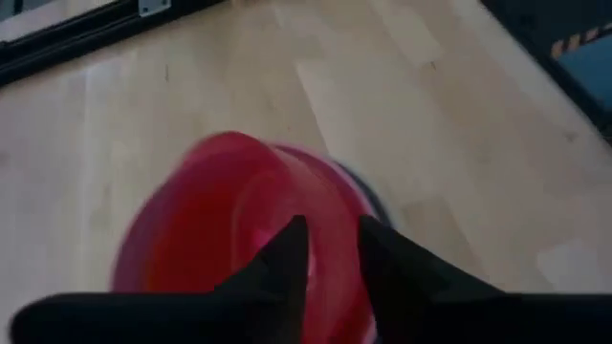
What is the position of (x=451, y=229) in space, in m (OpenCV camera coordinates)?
(0.132, 0.050, 0.284)

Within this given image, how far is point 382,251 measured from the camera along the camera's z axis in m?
0.080

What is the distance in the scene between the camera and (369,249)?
0.299ft

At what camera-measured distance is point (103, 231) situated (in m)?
0.352

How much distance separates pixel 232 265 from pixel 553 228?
0.273m

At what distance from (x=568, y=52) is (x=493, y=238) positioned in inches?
9.40

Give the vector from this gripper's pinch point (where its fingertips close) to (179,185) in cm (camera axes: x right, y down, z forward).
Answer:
(-9.6, -1.2, 9.5)

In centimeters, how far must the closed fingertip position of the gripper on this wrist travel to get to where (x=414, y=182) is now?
22.1

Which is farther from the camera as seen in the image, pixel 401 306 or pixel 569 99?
pixel 569 99

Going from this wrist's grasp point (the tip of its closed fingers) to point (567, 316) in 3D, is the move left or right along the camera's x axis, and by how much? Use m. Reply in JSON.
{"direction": "right", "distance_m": 0.020}

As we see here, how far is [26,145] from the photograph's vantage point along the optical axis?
43.6cm

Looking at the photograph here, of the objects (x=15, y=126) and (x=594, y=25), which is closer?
(x=594, y=25)

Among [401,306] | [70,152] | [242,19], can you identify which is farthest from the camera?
[242,19]

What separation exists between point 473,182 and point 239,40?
1.188 ft

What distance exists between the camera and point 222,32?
46.2cm

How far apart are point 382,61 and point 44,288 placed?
46.6 centimetres

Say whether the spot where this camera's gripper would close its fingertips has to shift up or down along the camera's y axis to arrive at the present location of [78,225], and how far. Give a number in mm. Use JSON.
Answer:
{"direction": "down", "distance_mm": 41}

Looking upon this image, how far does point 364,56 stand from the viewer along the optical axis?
1.283 feet

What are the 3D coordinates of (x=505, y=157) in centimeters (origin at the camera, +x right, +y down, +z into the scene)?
(19.4, -1.8, 30.3)

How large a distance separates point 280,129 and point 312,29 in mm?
167

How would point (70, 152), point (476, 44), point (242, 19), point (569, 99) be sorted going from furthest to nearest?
point (242, 19) > point (70, 152) > point (476, 44) > point (569, 99)

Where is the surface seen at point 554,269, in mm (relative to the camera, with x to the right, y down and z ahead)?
(205, 79, 255)

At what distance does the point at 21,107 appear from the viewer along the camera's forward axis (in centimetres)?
47.5

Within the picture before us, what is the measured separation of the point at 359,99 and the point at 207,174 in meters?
0.219

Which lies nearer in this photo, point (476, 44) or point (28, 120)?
point (476, 44)

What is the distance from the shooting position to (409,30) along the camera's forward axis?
1.304 ft

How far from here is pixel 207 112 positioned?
15.73 inches
